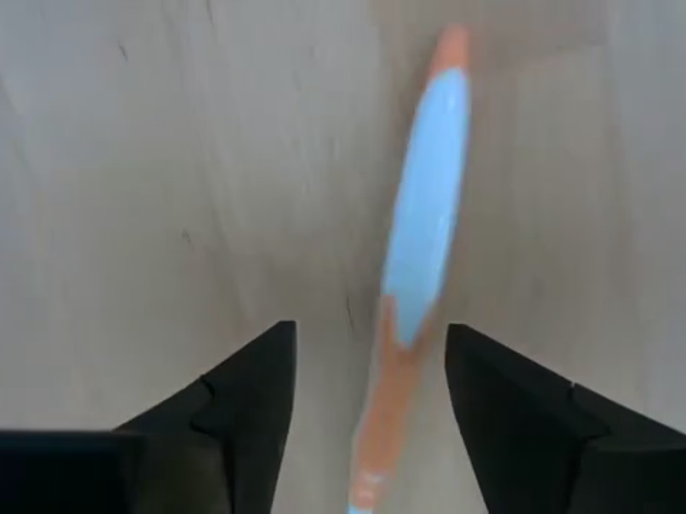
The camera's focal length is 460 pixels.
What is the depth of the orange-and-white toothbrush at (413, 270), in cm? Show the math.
Physical span ≈ 1.4 cm
Edges: (385, 266), (443, 276)
Apparent span = √((443 − 385)² + (276 − 266)²) = 59 px
Distance from the camera = focal length × physical span / apparent span = 460 × 1.4 / 59 = 10.9 cm
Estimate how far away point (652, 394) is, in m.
0.116
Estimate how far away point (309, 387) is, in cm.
12.8
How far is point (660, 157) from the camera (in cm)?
10.5
